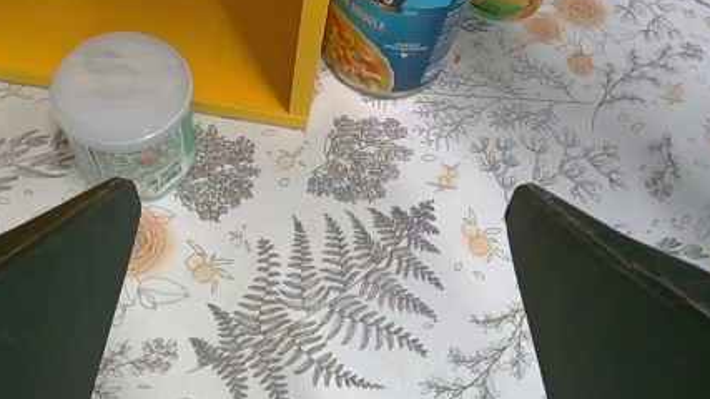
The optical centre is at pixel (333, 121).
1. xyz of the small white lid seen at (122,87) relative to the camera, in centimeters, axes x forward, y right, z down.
(31.7, -10.2, -1.6)
